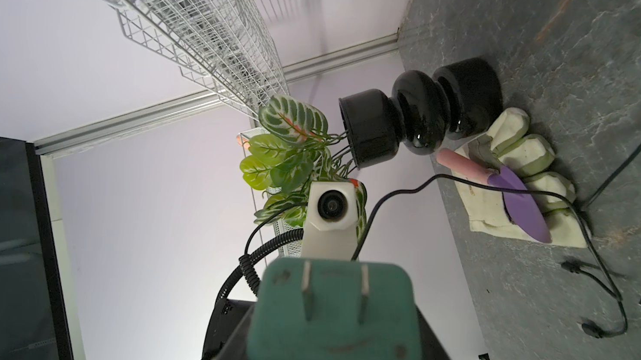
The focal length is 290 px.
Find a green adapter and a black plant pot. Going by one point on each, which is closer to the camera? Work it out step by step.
Green adapter: pixel (333, 346), depth ≈ 6.4 cm
Black plant pot: pixel (451, 104), depth ≈ 34.9 cm
Comparison: 6.4 < 34.9
Closer to the camera: green adapter
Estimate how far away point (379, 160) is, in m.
0.373
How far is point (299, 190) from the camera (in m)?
0.314
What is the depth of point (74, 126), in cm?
73.1
